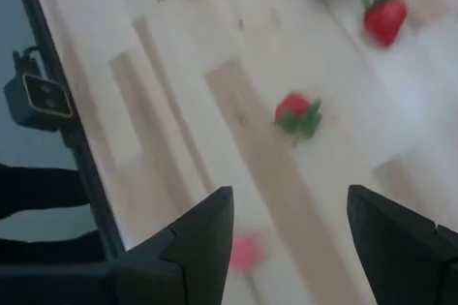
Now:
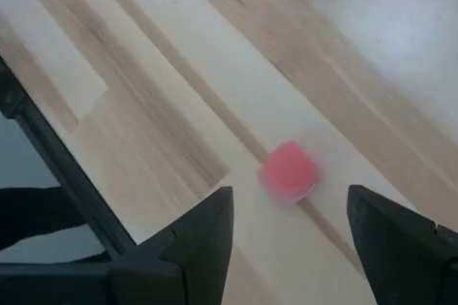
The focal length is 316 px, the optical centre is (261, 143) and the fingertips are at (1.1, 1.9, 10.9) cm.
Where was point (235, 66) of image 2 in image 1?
[229, 168]
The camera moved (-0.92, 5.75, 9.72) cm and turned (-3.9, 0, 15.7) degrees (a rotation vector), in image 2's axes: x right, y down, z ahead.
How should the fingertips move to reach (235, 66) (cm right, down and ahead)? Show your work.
Same point in image 1: (229, 168)
Lens distortion: small
With the camera's turn undone = (229, 168) rotated by (3.9, 0, -15.7) degrees = (234, 154)
Shift in y = 154 − 66 = 88 px
Pixels from centre = 154 − 143 = 11 px
Depth = (focal length × move down − pixels from centre × move ahead) / shift = (316 × 5.75 − 11 × 9.72) / 88 = (1817 − 106.92) / 88 = 1710.08 / 88 = 19.4 cm
Right of the camera = (x − centre x) × depth / focal length = (235 − 261) × 19.4 / 316 = -1.6 cm
Down from the camera = (y − centre y) × depth / focal length = (66 − 143) × 19.4 / 316 = -4.7 cm
From the fingertips = (right, down, depth) − fingertips = (-1.6, -4.7, 19.4) − (1.1, 1.9, 10.9) = (-2.7, -6.6, 8.5) cm
Would the fingertips close on that exact spot? no
